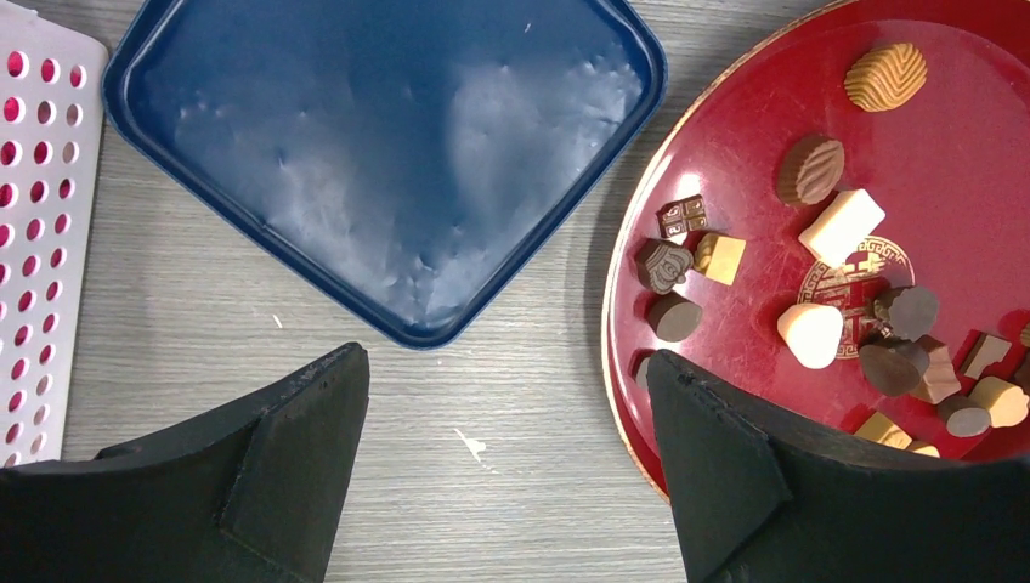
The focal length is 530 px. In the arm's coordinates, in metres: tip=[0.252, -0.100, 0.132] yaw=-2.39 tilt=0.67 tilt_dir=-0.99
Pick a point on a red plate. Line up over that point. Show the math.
Red plate: pixel (938, 152)
Spot straight below the gripper: (478, 280)
Gap right in the image ≈ 0.241 m
Gap up in the image ≈ 0.063 m
Image right, in the arm's axes = (cos(yaw), sin(yaw)) = (cos(-2.39), sin(-2.39)) = (-0.731, -0.683)
Image up, in the arm's axes = (-sin(yaw), cos(yaw)) = (0.683, -0.731)
Move = gap right × image right + gap up × image up = 0.241 × (-0.731, -0.683) + 0.063 × (0.683, -0.731) = (-0.133, -0.211) m
Goal = tip + move = (0.252, -0.100) + (-0.133, -0.211) = (0.119, -0.311) m
Length of the move = √((-0.133)² + (-0.211)²) = 0.249 m
Lined up before moving (within 0.02 m)? 0.249 ≥ 0.02, so no
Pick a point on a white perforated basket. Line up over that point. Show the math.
White perforated basket: pixel (55, 60)
Spot straight below the gripper: (478, 280)
Gap right in the image ≈ -0.156 m
Gap up in the image ≈ 0.094 m
Image right, in the arm's axes = (cos(yaw), sin(yaw)) = (cos(-2.39), sin(-2.39)) = (-0.731, -0.683)
Image up, in the arm's axes = (-sin(yaw), cos(yaw)) = (0.683, -0.731)
Move = gap right × image right + gap up × image up = -0.156 × (-0.731, -0.683) + 0.094 × (0.683, -0.731) = (0.178, 0.038) m
Goal = tip + move = (0.252, -0.100) + (0.178, 0.038) = (0.430, -0.062) m
Length of the move = √(0.178² + 0.038²) = 0.182 m
Lined up before moving (within 0.02 m)? 0.182 ≥ 0.02, so no
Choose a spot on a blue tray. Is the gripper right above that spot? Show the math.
Blue tray: pixel (395, 132)
Spot straight below the gripper: (478, 280)
Gap right in the image ≈ -0.038 m
Gap up in the image ≈ 0.071 m
Image right, in the arm's axes = (cos(yaw), sin(yaw)) = (cos(-2.39), sin(-2.39)) = (-0.731, -0.683)
Image up, in the arm's axes = (-sin(yaw), cos(yaw)) = (0.683, -0.731)
Move = gap right × image right + gap up × image up = -0.038 × (-0.731, -0.683) + 0.071 × (0.683, -0.731) = (0.076, -0.026) m
Goal = tip + move = (0.252, -0.100) + (0.076, -0.026) = (0.328, -0.126) m
Length of the move = √(0.076² + (-0.026)²) = 0.080 m
Lined up (within 0.02 m)? 0.080 ≥ 0.02, so no
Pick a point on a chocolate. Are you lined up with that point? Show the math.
Chocolate: pixel (813, 163)
Spot straight below the gripper: (478, 280)
Gap right in the image ≈ 0.160 m
Gap up in the image ≈ 0.057 m
Image right, in the arm's axes = (cos(yaw), sin(yaw)) = (cos(-2.39), sin(-2.39)) = (-0.731, -0.683)
Image up, in the arm's axes = (-sin(yaw), cos(yaw)) = (0.683, -0.731)
Move = gap right × image right + gap up × image up = 0.160 × (-0.731, -0.683) + 0.057 × (0.683, -0.731) = (-0.078, -0.151) m
Goal = tip + move = (0.252, -0.100) + (-0.078, -0.151) = (0.174, -0.251) m
Length of the move = √((-0.078)² + (-0.151)²) = 0.170 m
Lined up (within 0.02 m)? 0.170 ≥ 0.02, so no
